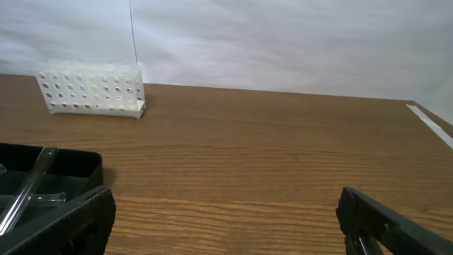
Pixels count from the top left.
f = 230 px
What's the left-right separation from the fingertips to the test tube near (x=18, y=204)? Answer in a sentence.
The arm's lateral step to align the jaws with the test tube near (x=18, y=204) is 24.4 cm to the left.
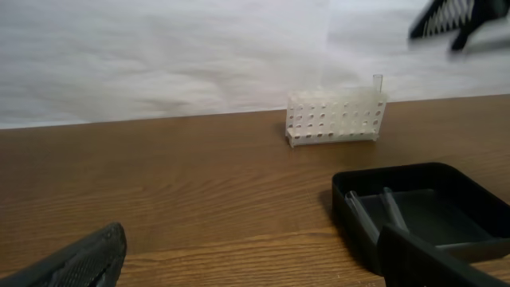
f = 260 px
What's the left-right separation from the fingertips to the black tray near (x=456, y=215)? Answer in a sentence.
The arm's lateral step to align the jaws with the black tray near (x=456, y=215) is 26.6 cm to the right.
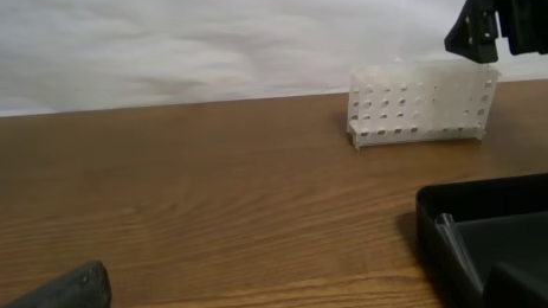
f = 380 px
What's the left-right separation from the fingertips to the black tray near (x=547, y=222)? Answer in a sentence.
The arm's lateral step to align the jaws with the black tray near (x=547, y=222) is 23.9 cm to the right.
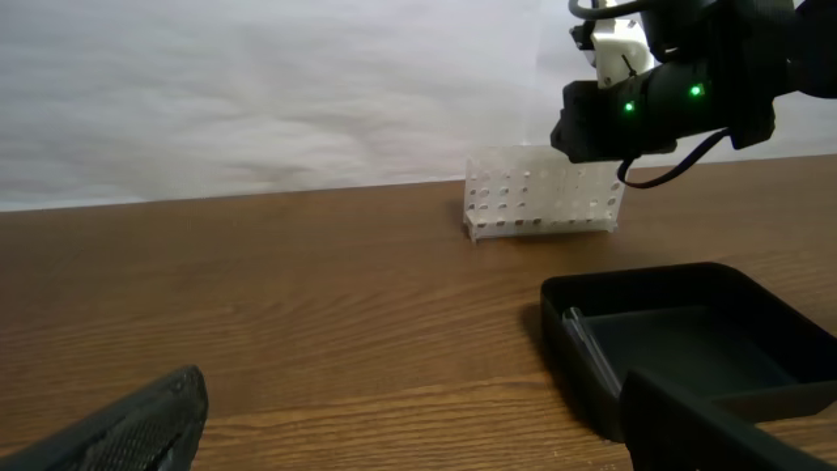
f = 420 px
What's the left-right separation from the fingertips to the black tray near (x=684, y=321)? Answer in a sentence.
The arm's lateral step to align the jaws with the black tray near (x=684, y=321) is 23.5 cm to the right.
